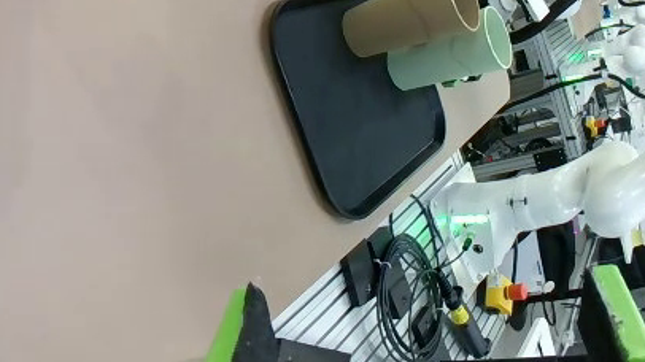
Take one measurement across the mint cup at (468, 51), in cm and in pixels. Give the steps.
Actual size: about 17.3 cm
Edges: (396, 85), (507, 33)
Size in pixels = sqrt((507 - 396)^2 + (85 - 33)^2) = 123 px
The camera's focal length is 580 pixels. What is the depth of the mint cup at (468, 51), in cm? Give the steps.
Distance from the camera = focal length * actual size / size in pixels = 580 * 17.3 / 123 = 81.6 cm
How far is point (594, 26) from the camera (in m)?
2.84
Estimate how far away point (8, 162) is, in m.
0.33
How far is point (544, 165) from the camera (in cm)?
269.7
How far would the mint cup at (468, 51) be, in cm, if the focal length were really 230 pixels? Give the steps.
Distance from the camera = focal length * actual size / size in pixels = 230 * 17.3 / 123 = 32.3 cm
